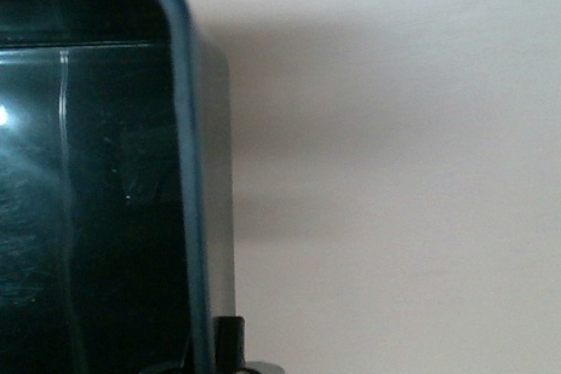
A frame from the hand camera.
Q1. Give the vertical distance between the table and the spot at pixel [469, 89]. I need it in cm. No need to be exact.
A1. Its height is 0 centimetres.

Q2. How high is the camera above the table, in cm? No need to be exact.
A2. The camera is at 26 centimetres.

